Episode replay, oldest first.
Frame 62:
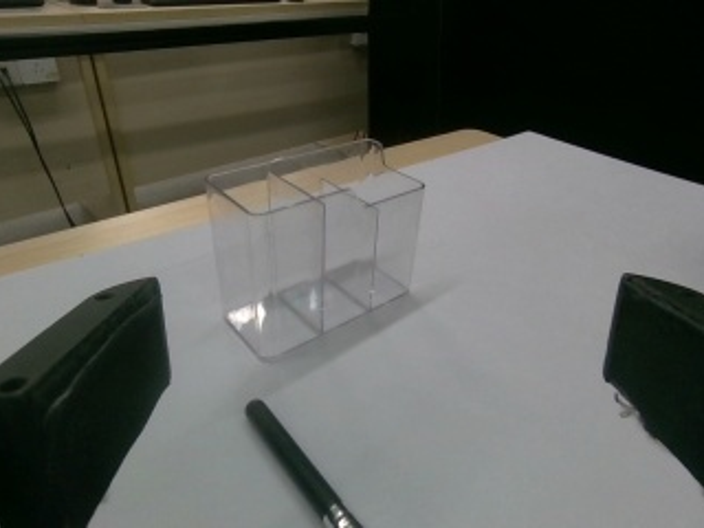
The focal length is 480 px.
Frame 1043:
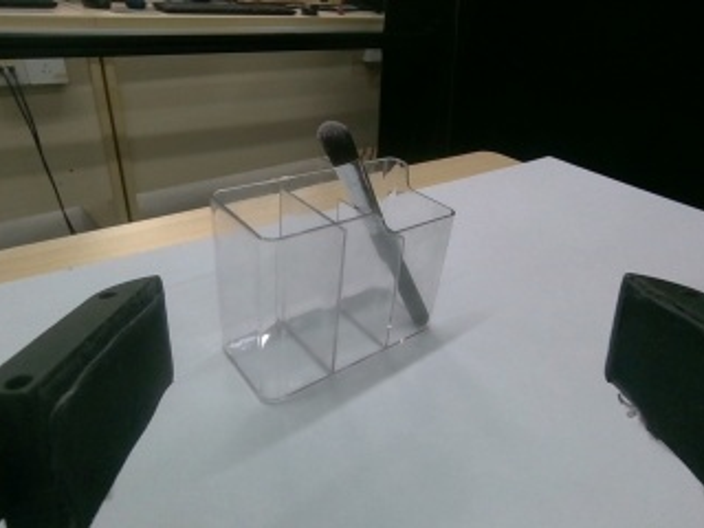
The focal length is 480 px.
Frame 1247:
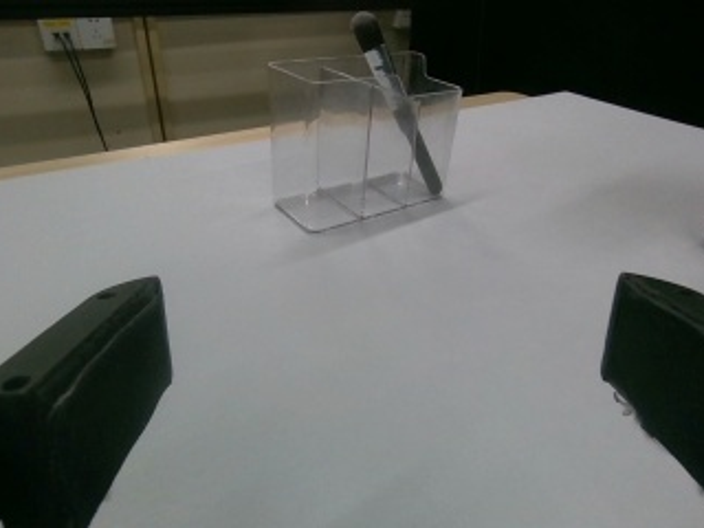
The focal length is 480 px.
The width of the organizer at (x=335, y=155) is 13.1 centimetres.
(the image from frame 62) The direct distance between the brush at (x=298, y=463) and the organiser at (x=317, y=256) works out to 11.0 centimetres.
